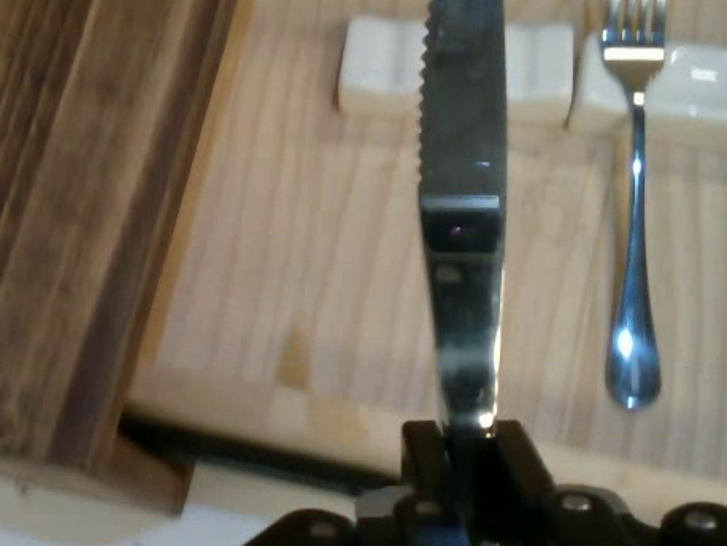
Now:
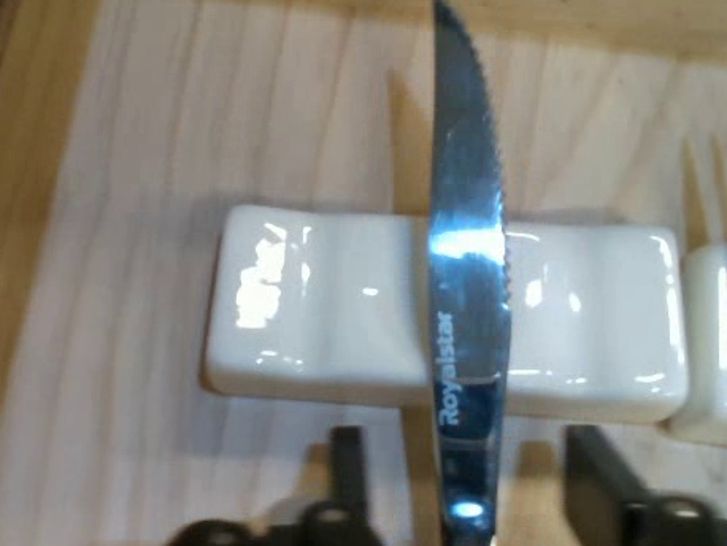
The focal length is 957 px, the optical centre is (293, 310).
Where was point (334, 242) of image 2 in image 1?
[403, 31]
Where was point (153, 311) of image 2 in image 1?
[308, 75]
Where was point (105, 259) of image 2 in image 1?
[284, 51]
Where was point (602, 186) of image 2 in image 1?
[543, 15]
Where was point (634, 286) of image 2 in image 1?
[550, 50]
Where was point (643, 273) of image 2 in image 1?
[555, 45]
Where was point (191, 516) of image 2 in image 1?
[327, 169]
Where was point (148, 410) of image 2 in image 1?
[305, 121]
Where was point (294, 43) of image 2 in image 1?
out of view
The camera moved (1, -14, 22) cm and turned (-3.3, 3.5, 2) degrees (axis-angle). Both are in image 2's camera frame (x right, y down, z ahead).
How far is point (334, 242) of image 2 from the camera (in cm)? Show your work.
In image 1: (403, 31)
Lens distortion: small
Without the rotation = (403, 31) rotated by (3.3, -3.5, -2) degrees = (335, -31)
Disparity in y = -31 - 242 = -273 px
Pixels from centre = -31 - 310 = -341 px
Depth = (focal length * move down - pixels from centre * move ahead) / disparity = (957 * (-14) - (-341) * 22) / (-273) = (-13398 - (-7502)) / (-273) = -5896 / (-273) = 21.6 cm
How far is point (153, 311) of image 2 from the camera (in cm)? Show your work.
In image 1: (308, 75)
Lens distortion: small
Without the rotation = (308, 75) rotated by (3.3, -3.5, -2) degrees = (240, 16)
Disparity in y = 16 - 311 = -295 px
Pixels from centre = 16 - 310 = -294 px
Depth = (focal length * move down - pixels from centre * move ahead) / disparity = (957 * (-14) - (-294) * 22) / (-295) = (-13398 - (-6468)) / (-295) = -6930 / (-295) = 23.5 cm
